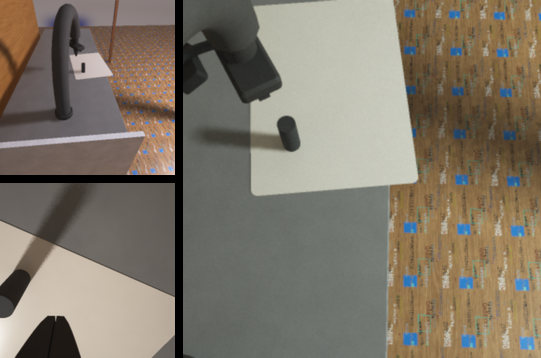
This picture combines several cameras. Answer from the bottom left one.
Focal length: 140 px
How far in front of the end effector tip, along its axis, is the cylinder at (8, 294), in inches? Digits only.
1.6
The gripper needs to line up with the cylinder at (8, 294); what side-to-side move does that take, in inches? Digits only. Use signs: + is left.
2.1
